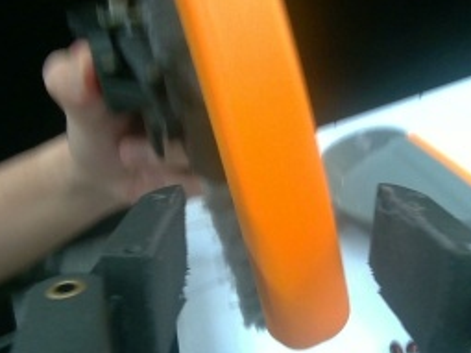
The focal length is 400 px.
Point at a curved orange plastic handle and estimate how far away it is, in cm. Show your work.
Position in the image: (239, 32)
Opposite edges: (227, 177), (318, 151)
Size in the image = √((318 − 227)² + (177 − 151)²) = 95 px
True size ≈ 1.9 cm
Distance from the camera = focal length × true size ÷ size in the image = 400 × 1.9 ÷ 95 = 8.0 cm
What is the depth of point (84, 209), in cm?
29.8
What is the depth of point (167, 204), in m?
0.100
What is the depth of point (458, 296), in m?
0.075
